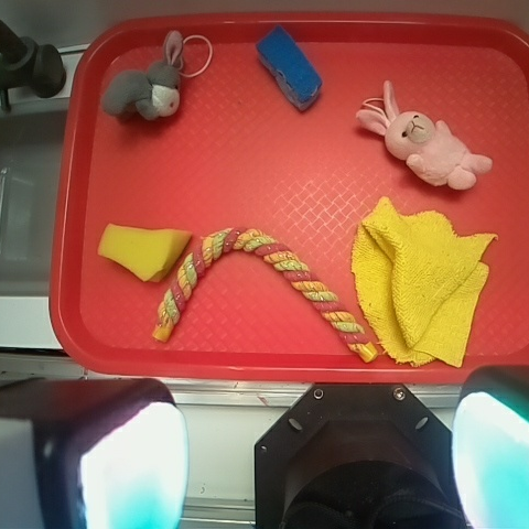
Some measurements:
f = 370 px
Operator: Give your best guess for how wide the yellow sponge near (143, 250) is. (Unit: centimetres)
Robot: I'd estimate 4.0 centimetres.
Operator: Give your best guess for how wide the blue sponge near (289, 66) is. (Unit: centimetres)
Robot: I'd estimate 3.2 centimetres.
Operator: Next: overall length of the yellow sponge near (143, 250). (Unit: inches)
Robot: It comes to about 2.5 inches.
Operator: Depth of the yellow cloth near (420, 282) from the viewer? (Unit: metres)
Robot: Maybe 0.281 metres.
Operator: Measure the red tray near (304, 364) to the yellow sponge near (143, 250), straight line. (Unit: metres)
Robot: Roughly 0.154 metres in a straight line.
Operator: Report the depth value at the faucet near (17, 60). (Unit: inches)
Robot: Looks like 11.0 inches.
